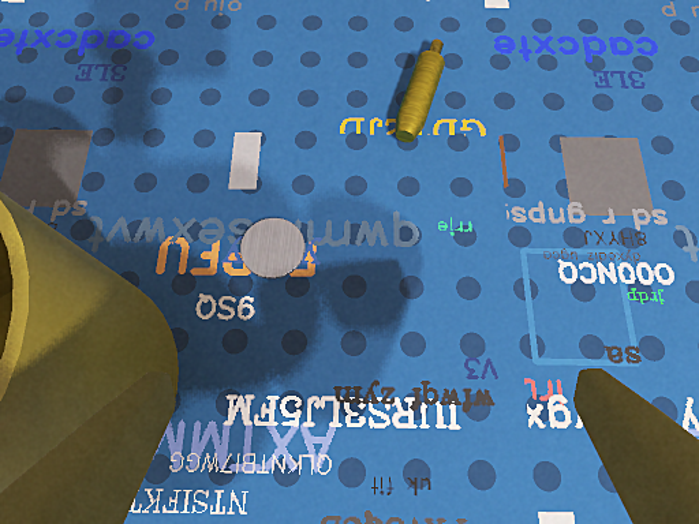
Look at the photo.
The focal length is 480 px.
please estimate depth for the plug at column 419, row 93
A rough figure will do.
Around 19 cm.

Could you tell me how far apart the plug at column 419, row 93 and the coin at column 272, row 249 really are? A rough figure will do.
Just about 9 cm.

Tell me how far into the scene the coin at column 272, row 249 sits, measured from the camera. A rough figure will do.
It's roughly 18 cm from the lens.

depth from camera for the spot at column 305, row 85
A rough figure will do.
The spot at column 305, row 85 sits about 21 cm away.

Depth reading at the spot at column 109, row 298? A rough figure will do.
13 cm from the camera.

